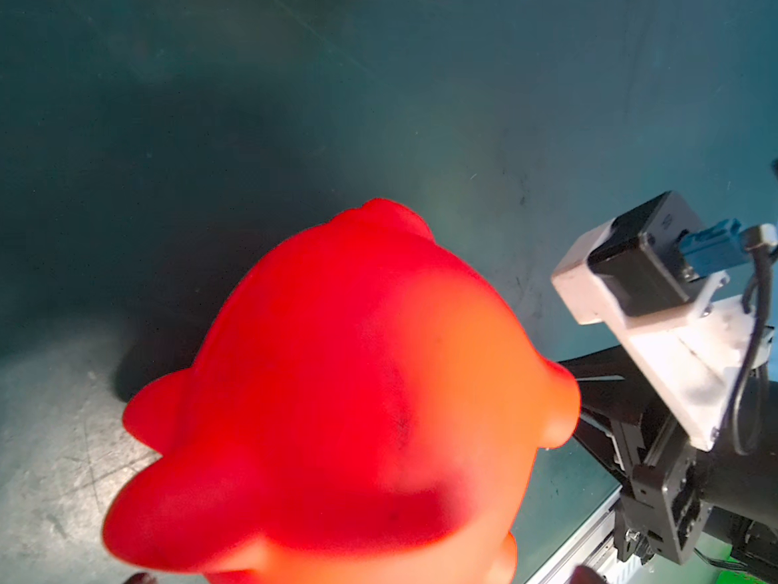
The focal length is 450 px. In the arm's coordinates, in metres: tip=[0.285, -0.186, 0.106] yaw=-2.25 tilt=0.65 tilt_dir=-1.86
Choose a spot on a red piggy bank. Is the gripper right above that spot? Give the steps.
Red piggy bank: pixel (355, 419)
Going straight down, the gripper lands at: (360, 558)
Offset right in the picture ≈ 0.000 m
Offset up in the picture ≈ 0.028 m
Picture right, in the arm's axes = (cos(yaw), sin(yaw)) = (cos(-2.25), sin(-2.25)) = (-0.628, -0.778)
Picture up, in the arm's axes = (-sin(yaw), cos(yaw)) = (0.778, -0.628)
Move = offset right × picture right + offset up × picture up = 0.000 × (-0.628, -0.778) + 0.028 × (0.778, -0.628) = (0.022, -0.018) m
New position = tip + move = (0.285, -0.186) + (0.022, -0.018) = (0.307, -0.204) m
Distance to move = √(0.022² + (-0.018)²) = 0.028 m
Lined up (within 0.02 m)? 0.028 ≥ 0.02, so no
